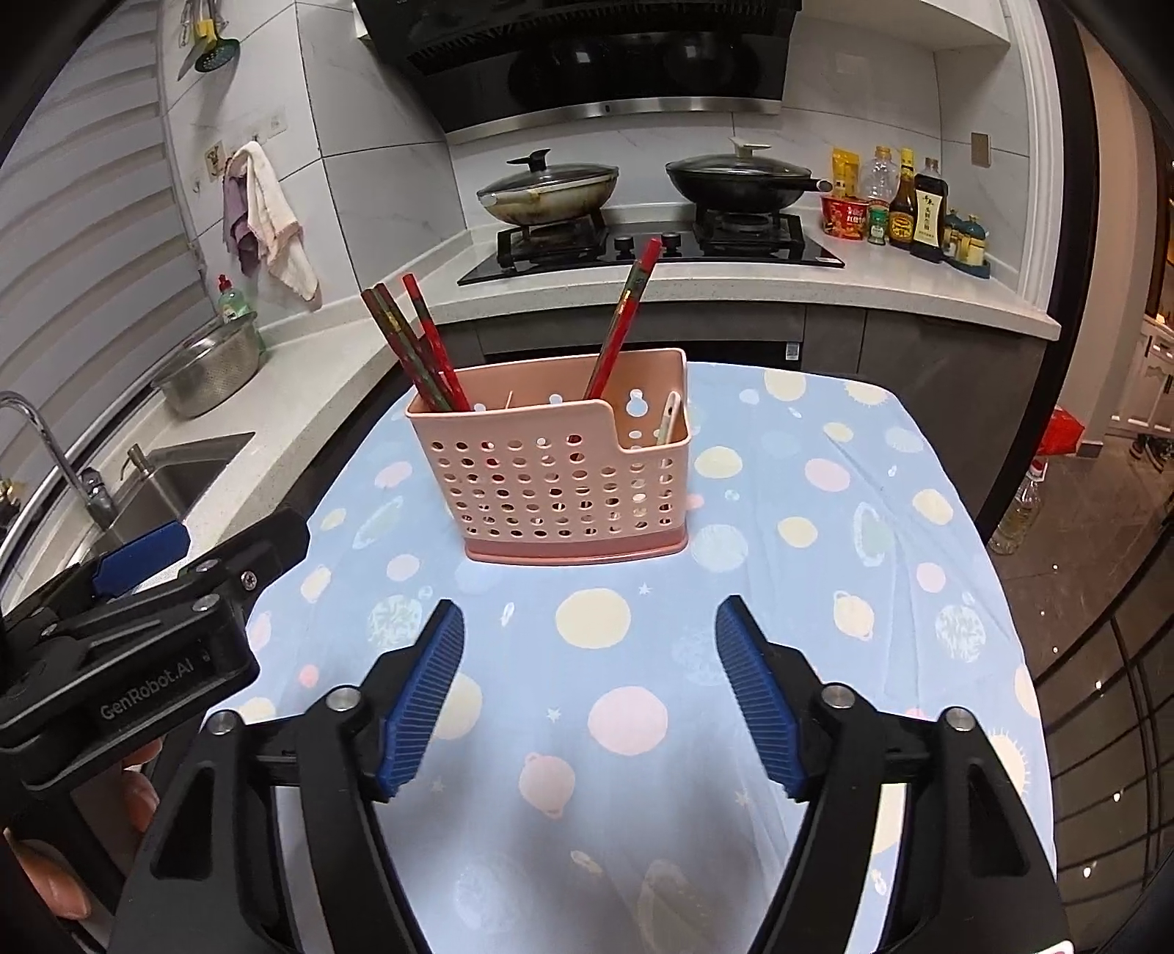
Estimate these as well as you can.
[request] Any idea how wide the pink perforated utensil basket at column 569, row 481 is?
[reply] 175 mm
[request] Next, the distance between the pink perforated utensil basket at column 569, row 481 and the red chopstick at column 409, row 279.
[reply] 185 mm
[request] How far away does the red chopstick at column 409, row 279 sit from the point where this was shot?
[reply] 281 mm
